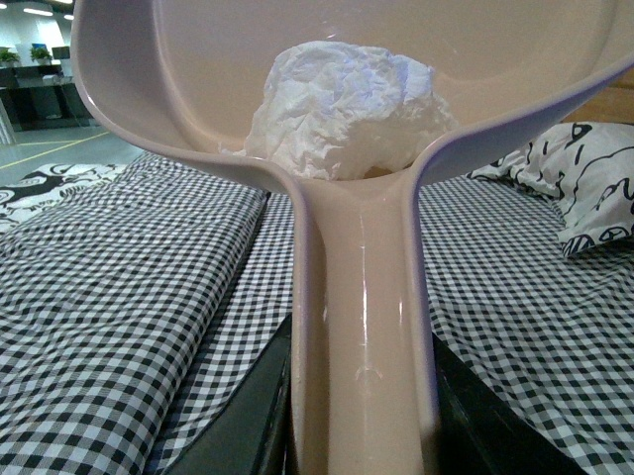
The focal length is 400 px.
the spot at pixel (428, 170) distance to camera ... 3.7 in
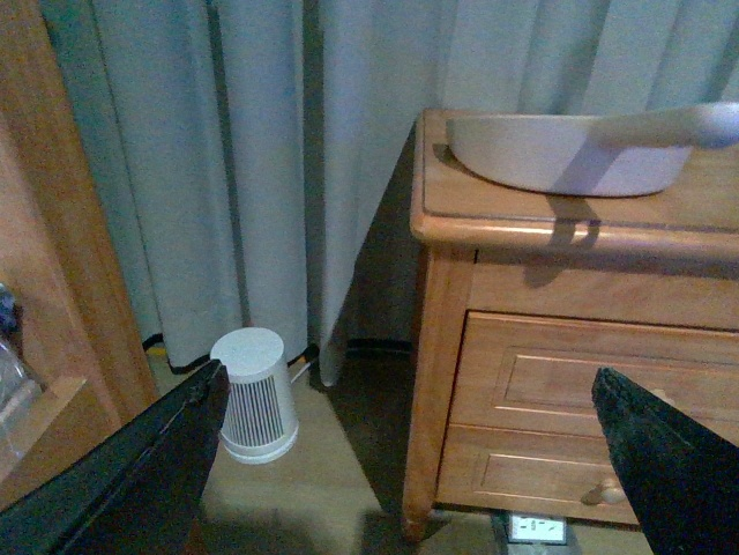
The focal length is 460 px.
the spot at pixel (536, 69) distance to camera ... 24.2 in
